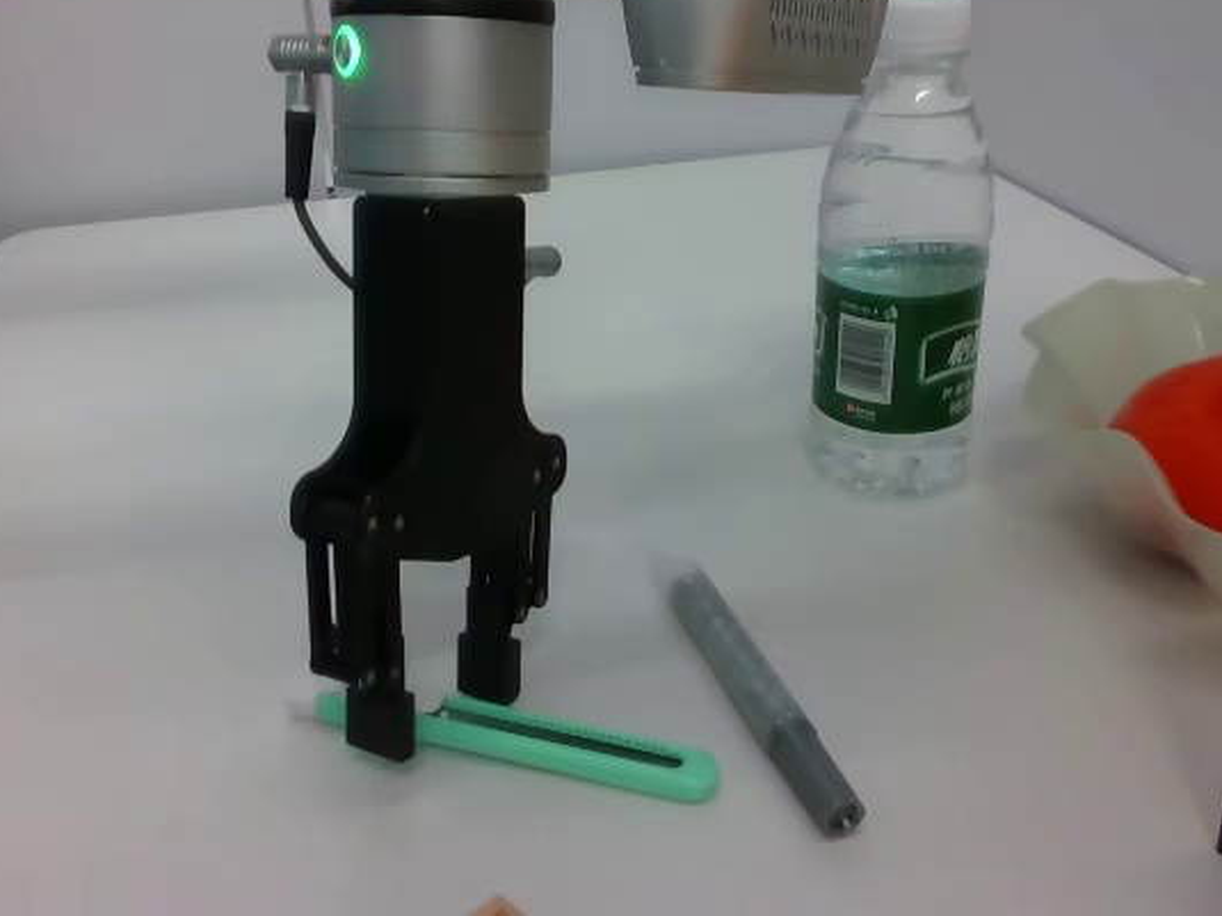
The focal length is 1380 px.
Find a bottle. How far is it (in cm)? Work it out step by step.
Location: (898, 275)
Edges: (819, 237), (990, 246)
Apparent size = √((990 - 819)² + (246 - 237)²) = 171 px
Physical size ≈ 5.9 cm
Depth = focal length · physical size / apparent size = 1380 · 5.9 / 171 = 47.6 cm
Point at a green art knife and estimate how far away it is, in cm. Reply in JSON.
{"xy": [576, 750], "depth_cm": 38.4}
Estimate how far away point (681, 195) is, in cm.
85.6
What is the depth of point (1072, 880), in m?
0.347
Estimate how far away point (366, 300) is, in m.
0.349
